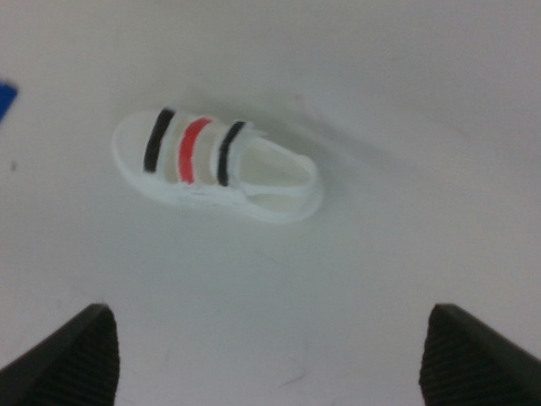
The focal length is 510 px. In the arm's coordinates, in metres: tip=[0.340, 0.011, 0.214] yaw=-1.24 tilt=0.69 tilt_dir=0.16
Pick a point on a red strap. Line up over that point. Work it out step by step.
Red strap: at (188, 150)
Spot straight below the gripper: (211, 363)
Gap right in the image ≈ -0.020 m
Gap up in the image ≈ 0.109 m
Image right, in the arm's axes = (cos(yaw), sin(yaw)) = (cos(-1.24), sin(-1.24)) = (0.325, -0.946)
Image up, in the arm's axes = (-sin(yaw), cos(yaw)) = (0.946, 0.325)
Move = gap right × image right + gap up × image up = -0.020 × (0.325, -0.946) + 0.109 × (0.946, 0.325) = (0.097, 0.054) m
New position = tip + move = (0.340, 0.011) + (0.097, 0.054) = (0.437, 0.065) m
Distance to move = √(0.097² + 0.054²) = 0.111 m
Lined up before the move (within 0.02 m)? 0.111 ≥ 0.02, so no
